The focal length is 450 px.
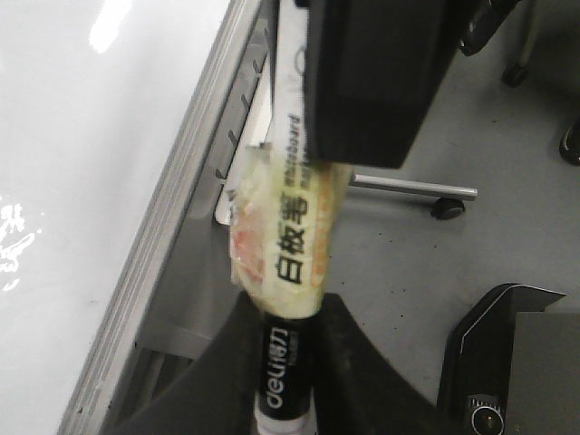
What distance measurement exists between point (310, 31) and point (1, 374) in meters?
0.190

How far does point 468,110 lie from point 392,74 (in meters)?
1.265

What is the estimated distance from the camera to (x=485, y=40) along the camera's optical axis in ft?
2.809

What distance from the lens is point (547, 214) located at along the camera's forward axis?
109.4 centimetres

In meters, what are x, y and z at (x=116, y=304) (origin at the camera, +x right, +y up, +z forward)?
(-0.085, -0.051, 0.220)

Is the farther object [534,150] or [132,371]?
[534,150]

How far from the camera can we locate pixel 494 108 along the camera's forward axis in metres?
1.236

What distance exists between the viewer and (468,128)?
1.224 metres

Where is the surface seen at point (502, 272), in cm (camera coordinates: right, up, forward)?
(49.5, -17.0, 105.2)

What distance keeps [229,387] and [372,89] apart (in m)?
0.063

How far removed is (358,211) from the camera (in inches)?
46.13

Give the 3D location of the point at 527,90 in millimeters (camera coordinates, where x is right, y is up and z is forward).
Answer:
(654, 301, 1243)

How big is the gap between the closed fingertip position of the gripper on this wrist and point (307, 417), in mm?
21

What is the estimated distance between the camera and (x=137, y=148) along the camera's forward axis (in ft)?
0.773

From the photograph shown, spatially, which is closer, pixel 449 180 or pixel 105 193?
pixel 105 193

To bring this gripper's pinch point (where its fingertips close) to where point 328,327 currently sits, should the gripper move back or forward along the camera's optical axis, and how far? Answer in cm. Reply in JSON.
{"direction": "back", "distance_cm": 2.2}

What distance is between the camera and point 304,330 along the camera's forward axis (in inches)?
3.86

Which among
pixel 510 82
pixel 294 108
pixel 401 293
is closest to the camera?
pixel 294 108

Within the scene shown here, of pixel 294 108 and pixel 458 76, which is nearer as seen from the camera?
pixel 294 108

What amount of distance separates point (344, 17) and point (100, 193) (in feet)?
0.565

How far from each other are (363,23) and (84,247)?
17.8cm

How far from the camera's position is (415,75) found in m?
0.094

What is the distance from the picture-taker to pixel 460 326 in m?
0.966

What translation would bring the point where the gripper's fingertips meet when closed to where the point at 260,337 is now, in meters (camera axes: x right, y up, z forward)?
(-0.006, 0.005, -0.025)

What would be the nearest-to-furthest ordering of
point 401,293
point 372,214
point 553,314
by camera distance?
point 553,314 → point 401,293 → point 372,214

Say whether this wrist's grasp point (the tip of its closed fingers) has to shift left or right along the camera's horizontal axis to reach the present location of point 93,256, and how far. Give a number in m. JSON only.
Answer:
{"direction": "left", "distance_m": 0.094}

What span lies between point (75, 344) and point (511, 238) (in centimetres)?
107.8
